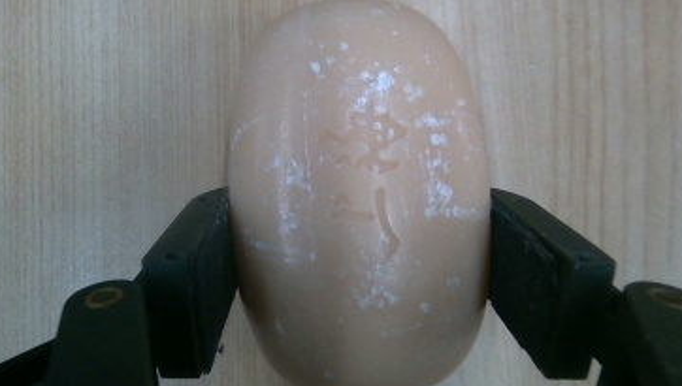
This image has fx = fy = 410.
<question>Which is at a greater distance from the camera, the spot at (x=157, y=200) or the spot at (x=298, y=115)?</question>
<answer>spot at (x=157, y=200)</answer>
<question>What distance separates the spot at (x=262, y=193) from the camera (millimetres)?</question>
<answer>76</answer>
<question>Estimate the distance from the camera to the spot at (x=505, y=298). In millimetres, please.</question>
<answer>83</answer>
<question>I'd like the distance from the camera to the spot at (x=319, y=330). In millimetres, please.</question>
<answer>74</answer>
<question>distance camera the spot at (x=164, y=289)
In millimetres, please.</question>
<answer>65</answer>
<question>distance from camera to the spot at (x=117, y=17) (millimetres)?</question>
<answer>107</answer>
